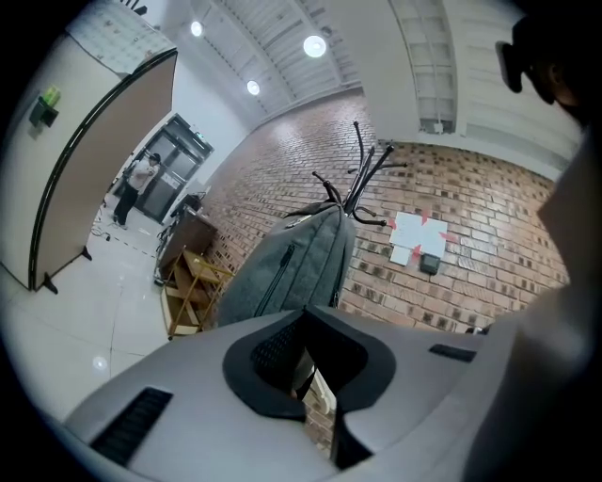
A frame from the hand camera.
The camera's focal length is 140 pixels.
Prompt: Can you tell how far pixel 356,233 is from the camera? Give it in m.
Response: 0.800

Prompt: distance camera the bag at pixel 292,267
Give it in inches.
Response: 9.7

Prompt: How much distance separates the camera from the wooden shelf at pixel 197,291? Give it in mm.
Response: 1049

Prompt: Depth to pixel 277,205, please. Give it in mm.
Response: 1277

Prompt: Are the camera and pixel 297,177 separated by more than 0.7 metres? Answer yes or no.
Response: Yes

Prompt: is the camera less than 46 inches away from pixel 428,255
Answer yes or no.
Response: Yes

